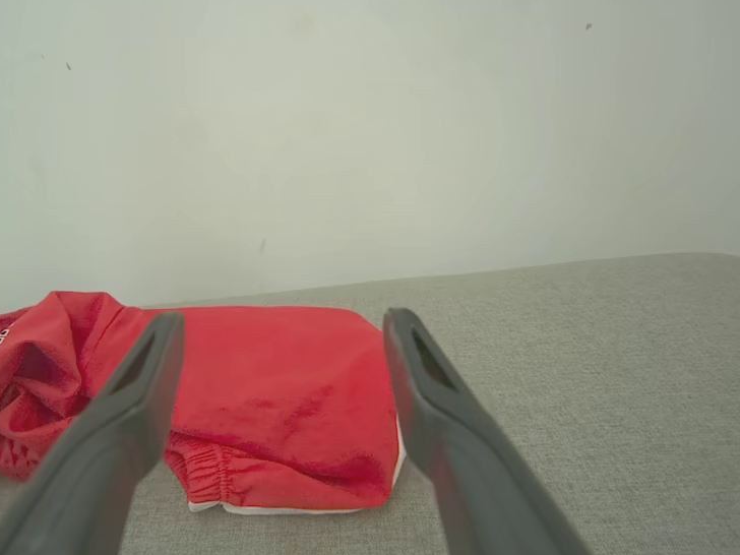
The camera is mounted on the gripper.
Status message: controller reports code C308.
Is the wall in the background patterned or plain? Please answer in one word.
Plain
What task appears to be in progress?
The gripper appears to be handling or folding a red garment.
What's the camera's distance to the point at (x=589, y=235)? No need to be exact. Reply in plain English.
Looks like 635 mm.
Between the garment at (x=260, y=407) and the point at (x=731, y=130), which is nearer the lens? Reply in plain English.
The garment at (x=260, y=407).
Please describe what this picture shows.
A folded red garment with white edging lies on a grey fabric surface against a pale wall, with two grey gripper fingers in the foreground.
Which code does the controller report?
Code C308
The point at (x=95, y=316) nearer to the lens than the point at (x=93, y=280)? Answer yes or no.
yes
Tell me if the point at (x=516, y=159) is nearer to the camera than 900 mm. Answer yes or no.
yes
